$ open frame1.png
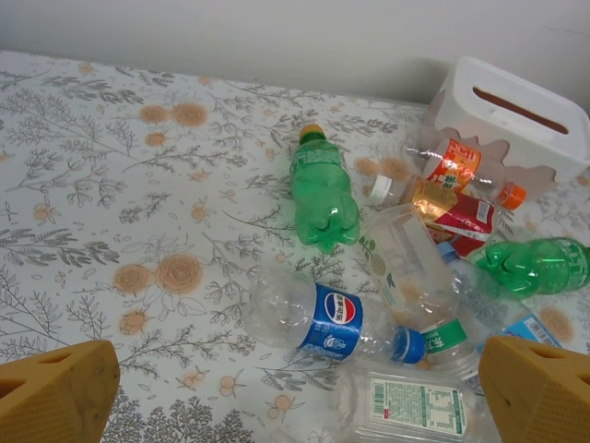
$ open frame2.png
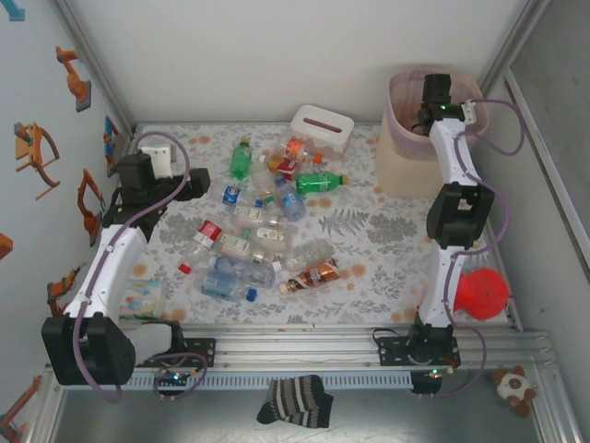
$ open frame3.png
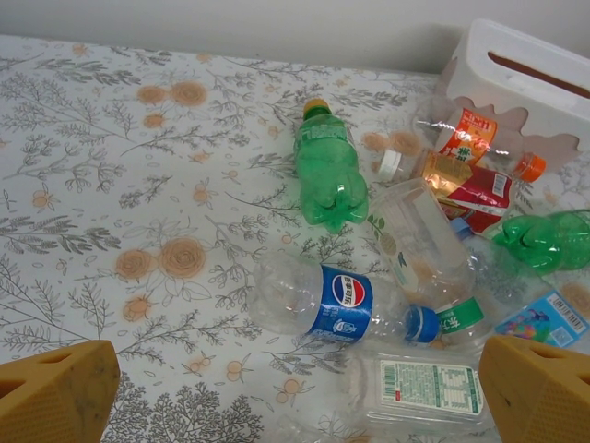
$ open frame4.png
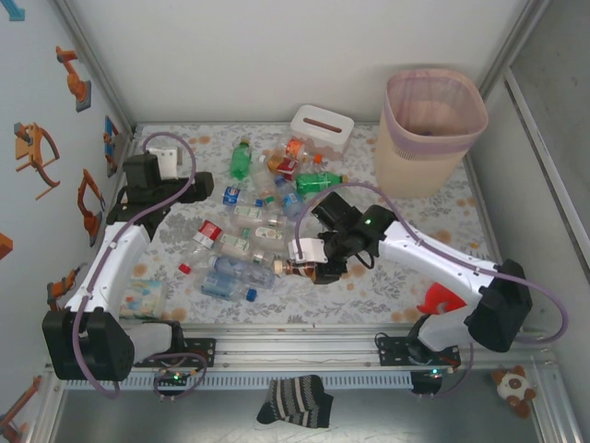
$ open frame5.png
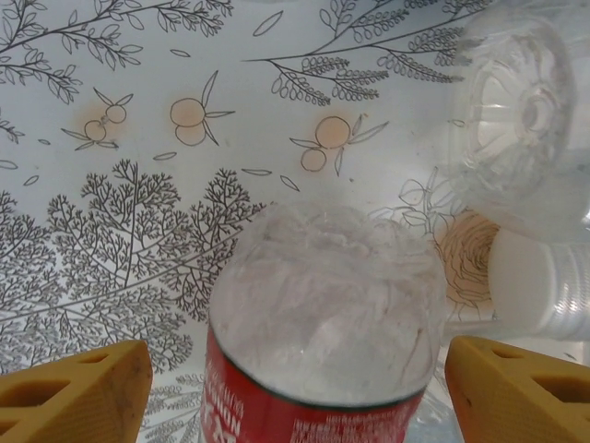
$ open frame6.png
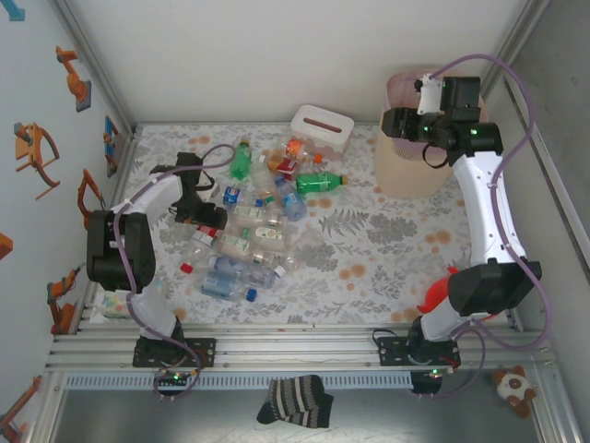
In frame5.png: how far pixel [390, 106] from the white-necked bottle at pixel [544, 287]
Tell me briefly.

Estimated: 2.9 inches.

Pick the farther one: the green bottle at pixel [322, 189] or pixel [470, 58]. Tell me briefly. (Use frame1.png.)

Pixel [470, 58].

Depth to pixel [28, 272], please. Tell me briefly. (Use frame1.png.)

Estimated at 11.9 inches.

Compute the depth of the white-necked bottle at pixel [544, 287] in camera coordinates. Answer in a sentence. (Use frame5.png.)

I'd estimate 4.3 inches.

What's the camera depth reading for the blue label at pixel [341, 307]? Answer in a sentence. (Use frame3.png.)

The blue label at pixel [341, 307] sits about 10.5 inches away.

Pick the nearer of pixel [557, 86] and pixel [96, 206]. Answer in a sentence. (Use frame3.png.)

It's pixel [96, 206].

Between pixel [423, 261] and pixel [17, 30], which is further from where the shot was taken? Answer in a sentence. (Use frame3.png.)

Pixel [17, 30] is the more distant one.

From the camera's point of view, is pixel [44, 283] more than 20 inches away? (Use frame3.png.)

no

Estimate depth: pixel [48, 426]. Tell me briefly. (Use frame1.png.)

Approximately 2.7 inches.

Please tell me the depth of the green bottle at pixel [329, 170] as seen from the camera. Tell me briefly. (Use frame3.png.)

Looks like 12.7 inches.

